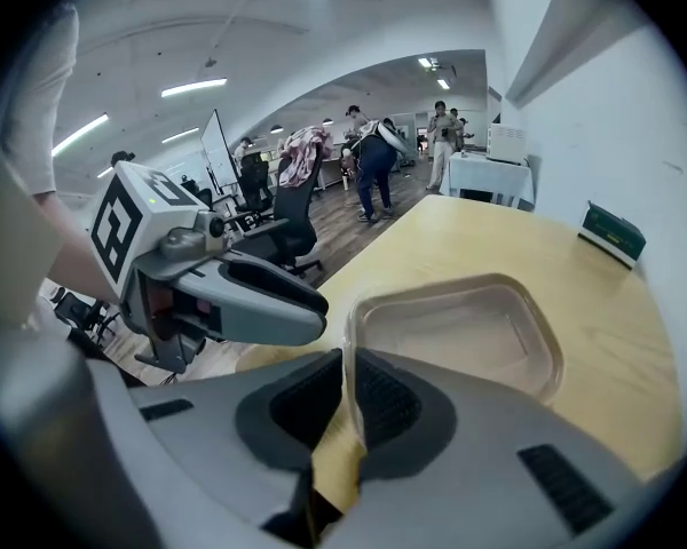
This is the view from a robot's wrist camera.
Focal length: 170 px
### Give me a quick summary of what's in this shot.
A wrist-view fisheye shot of gray gripper jaws pinching the rim of a clear container on a wooden table, with a second gripper carrying a black-and-white marker cube at left and people in an office behind.

### What is the distance between the camera and the tray seen at (453, 332)? I need it in meters. Tell me briefly.
Depth: 0.15 m.

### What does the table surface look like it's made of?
It looks like light-colored wood or wood laminate.

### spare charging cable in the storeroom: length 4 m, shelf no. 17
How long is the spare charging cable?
4 m

